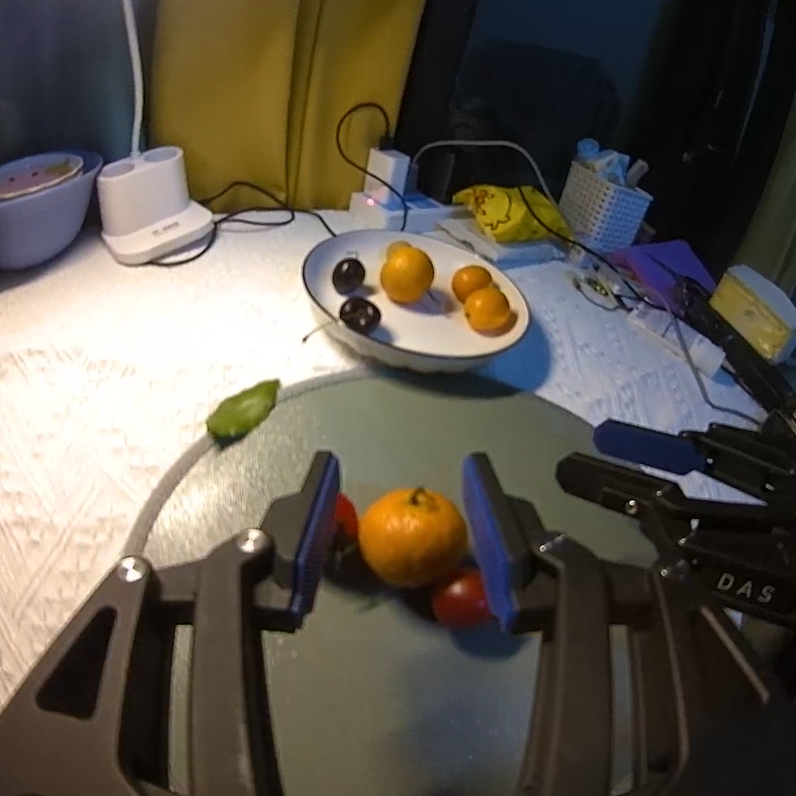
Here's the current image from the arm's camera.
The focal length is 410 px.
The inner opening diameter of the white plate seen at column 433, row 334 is 17.2 cm.
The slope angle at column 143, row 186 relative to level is 87 deg.
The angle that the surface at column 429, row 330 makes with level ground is 3 deg.
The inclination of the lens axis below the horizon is 44 deg.
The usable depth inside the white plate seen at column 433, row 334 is 2.3 cm.
